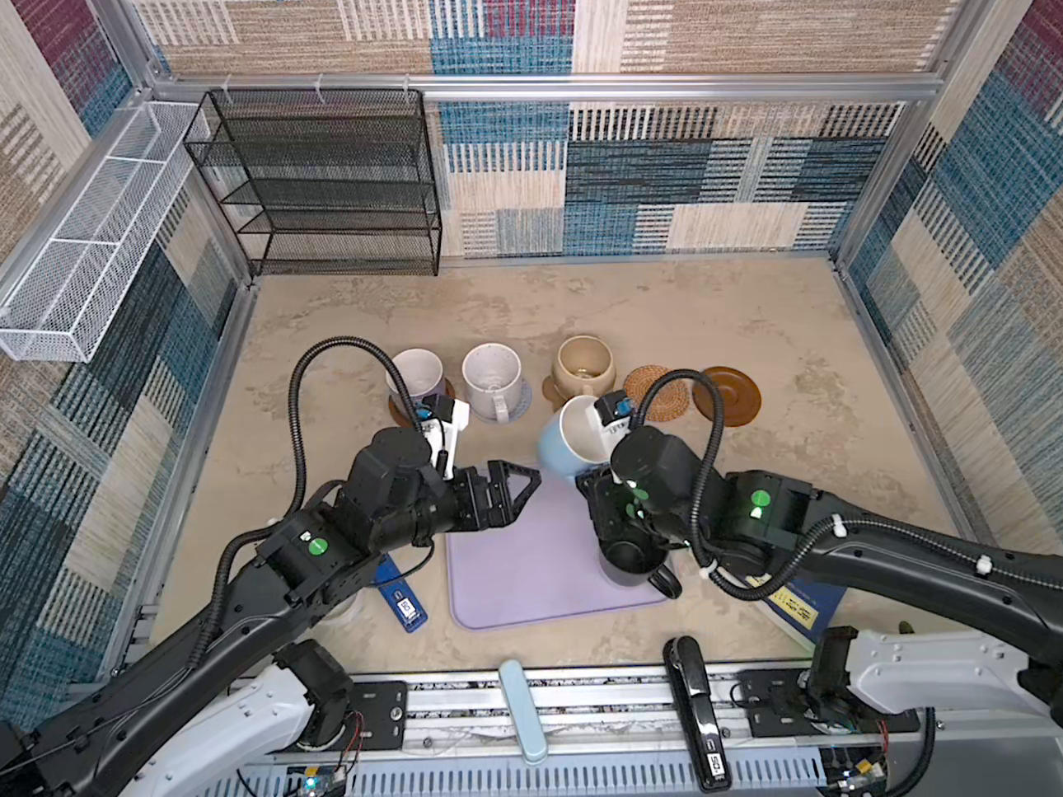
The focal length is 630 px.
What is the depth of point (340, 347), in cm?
63.2
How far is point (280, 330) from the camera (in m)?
1.138
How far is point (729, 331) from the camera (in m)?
1.126
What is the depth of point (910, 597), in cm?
48.3
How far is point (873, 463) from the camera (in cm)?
94.6
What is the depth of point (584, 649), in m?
0.799
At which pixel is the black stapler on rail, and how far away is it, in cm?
(681, 654), 74.3 cm
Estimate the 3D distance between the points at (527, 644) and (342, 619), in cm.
24.2
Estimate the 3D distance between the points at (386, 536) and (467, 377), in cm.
37.1
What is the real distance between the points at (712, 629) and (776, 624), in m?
0.082
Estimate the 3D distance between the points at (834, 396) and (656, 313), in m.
0.321
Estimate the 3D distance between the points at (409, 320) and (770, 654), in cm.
75.8
